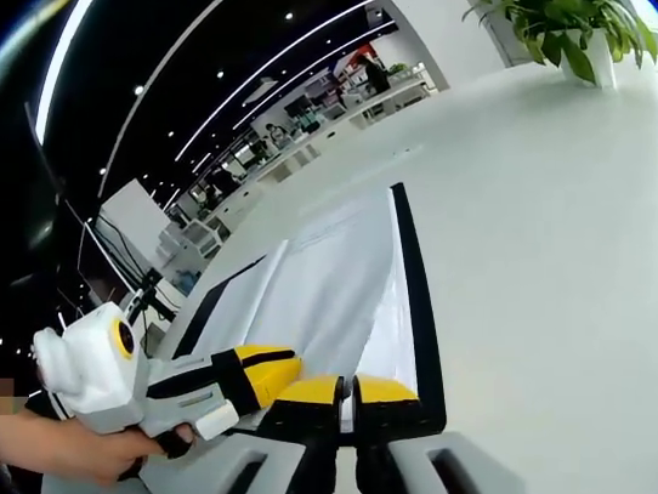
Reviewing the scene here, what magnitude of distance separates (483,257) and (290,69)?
6.702 m

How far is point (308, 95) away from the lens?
454.9cm

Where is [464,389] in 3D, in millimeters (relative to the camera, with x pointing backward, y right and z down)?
(-108, 73, 76)

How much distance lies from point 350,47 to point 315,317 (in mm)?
6807

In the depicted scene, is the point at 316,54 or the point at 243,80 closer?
the point at 243,80

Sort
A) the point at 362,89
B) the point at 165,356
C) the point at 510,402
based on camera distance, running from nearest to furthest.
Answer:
1. the point at 510,402
2. the point at 165,356
3. the point at 362,89

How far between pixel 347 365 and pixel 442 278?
95mm

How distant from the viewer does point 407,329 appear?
15.9 cm

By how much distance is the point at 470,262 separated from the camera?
173mm

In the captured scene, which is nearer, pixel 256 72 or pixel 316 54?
pixel 256 72

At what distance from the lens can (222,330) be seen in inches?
13.32

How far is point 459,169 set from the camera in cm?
28.5

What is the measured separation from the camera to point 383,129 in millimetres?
752

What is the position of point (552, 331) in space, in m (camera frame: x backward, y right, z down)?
(-0.094, 0.123, 0.044)

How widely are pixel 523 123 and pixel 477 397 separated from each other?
1.275 feet

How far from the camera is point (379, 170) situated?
0.453 m

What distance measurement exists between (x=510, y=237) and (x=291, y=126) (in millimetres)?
6103

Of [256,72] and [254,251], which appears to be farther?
[256,72]

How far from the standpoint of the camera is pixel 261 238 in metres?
0.599

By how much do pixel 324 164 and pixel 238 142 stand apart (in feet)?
17.243

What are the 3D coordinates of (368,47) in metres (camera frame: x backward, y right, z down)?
(-4.777, 0.873, -4.868)

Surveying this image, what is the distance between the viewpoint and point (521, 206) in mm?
175

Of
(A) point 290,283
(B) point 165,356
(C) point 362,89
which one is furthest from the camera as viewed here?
(C) point 362,89
